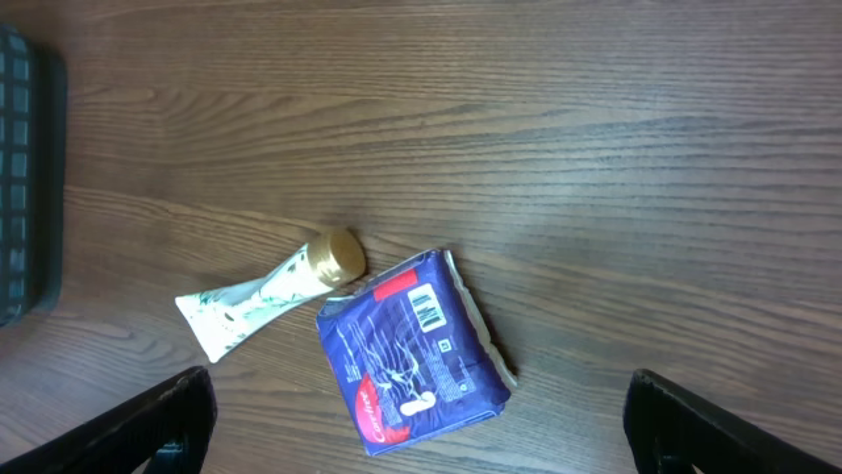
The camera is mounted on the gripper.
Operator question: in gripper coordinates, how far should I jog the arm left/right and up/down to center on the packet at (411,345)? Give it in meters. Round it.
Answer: left 0.01 meters, then down 0.13 meters
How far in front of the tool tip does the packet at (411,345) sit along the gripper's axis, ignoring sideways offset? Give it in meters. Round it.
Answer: 0.18 meters
